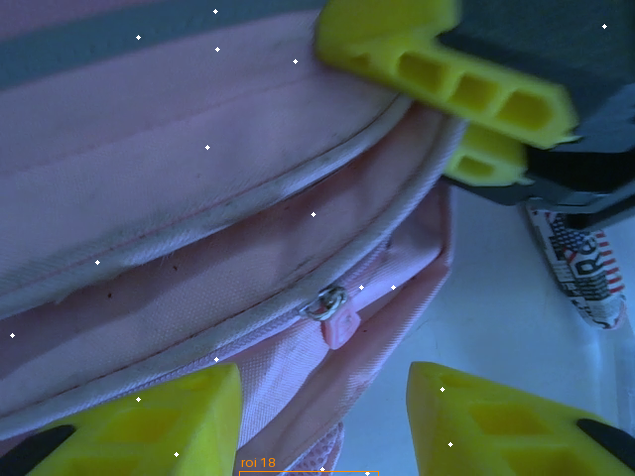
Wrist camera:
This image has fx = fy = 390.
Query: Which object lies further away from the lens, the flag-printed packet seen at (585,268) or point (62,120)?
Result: flag-printed packet seen at (585,268)
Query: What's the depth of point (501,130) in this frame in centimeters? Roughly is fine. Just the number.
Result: 9
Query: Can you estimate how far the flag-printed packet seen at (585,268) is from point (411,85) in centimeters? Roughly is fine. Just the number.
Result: 31
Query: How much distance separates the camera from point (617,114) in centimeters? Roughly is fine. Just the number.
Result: 7
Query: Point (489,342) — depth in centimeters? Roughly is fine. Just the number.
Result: 30
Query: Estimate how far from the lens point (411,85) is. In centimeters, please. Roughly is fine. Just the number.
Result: 9
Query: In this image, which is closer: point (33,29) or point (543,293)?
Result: point (33,29)
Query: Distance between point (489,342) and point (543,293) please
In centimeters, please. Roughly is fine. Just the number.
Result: 8
